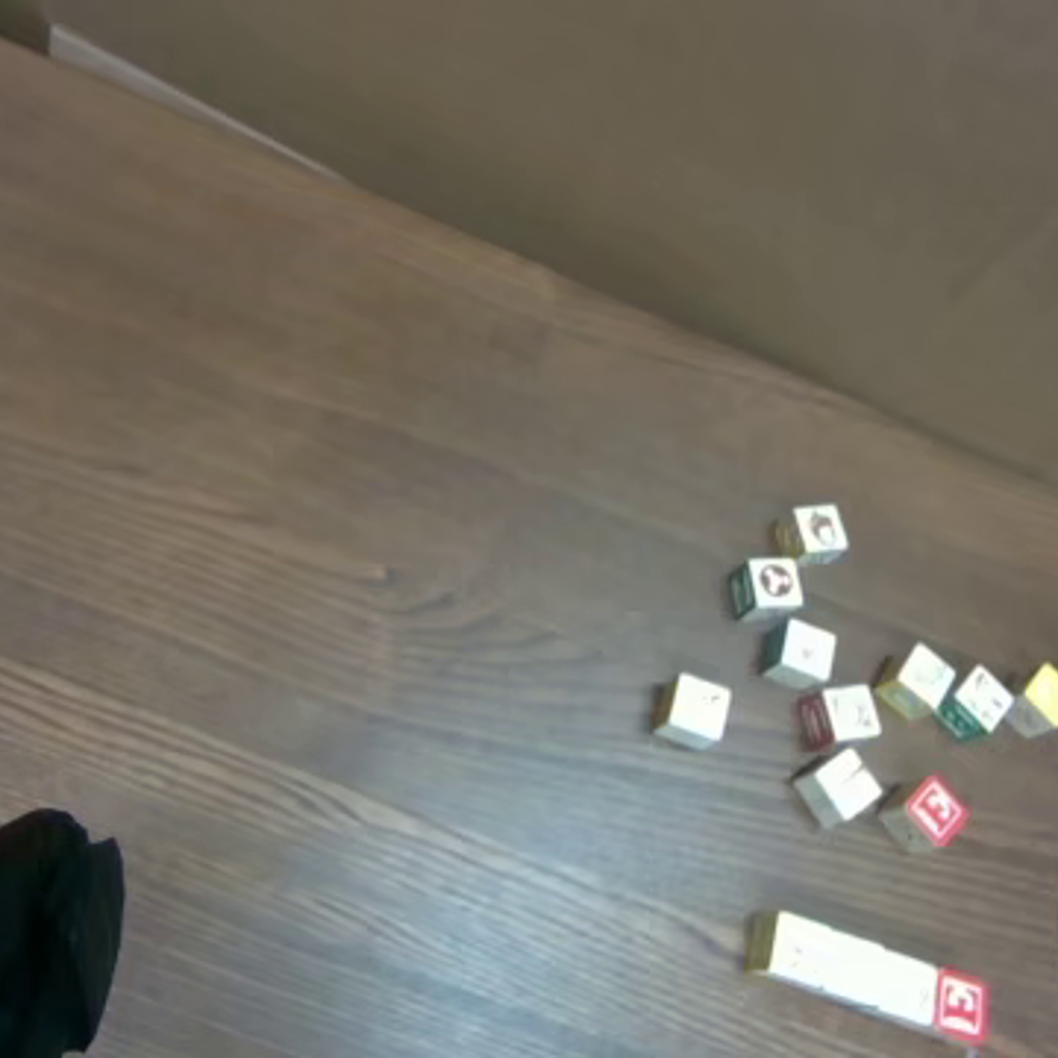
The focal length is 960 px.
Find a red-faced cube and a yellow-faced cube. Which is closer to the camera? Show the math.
Red-faced cube: pixel (924, 818), depth ≈ 53.5 cm
Yellow-faced cube: pixel (1047, 695), depth ≈ 59.0 cm
Comparison: 53.5 < 59.0
Answer: red-faced cube
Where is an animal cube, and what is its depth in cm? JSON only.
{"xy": [695, 703], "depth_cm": 52.9}
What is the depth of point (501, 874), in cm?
49.7
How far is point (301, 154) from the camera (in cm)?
66.5
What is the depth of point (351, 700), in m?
0.51
